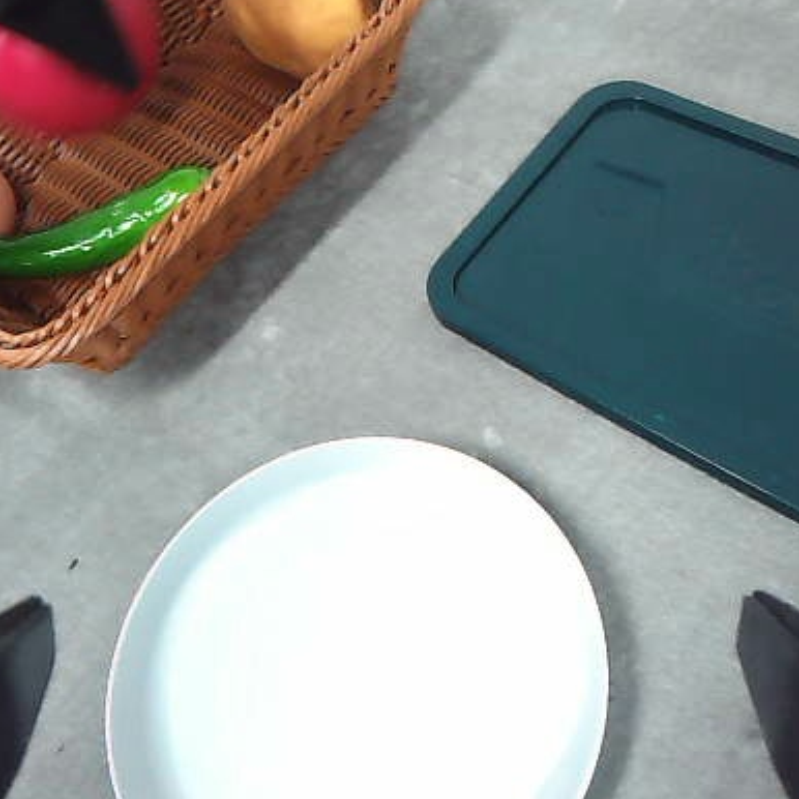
**To spot the tomato located at x=50, y=63 near the beginning of an edge-to-edge sweep of the photo, should the sweep begin at the right or left edge?**
left

**Suppose the robot wants the tomato located at x=50, y=63 to leave its view as fast as possible. Should it rotate the camera left or right?**
right

**Which direction word would mislead someone about where the green chili pepper located at x=58, y=237 is relative to the orange rounded fruit located at x=292, y=1, right or left?**
right

**Suppose I rotate this shot 90° clockwise to make it portrait. Will the orange rounded fruit located at x=292, y=1 sit lower or higher in the frame than the green chili pepper located at x=58, y=237?**
lower

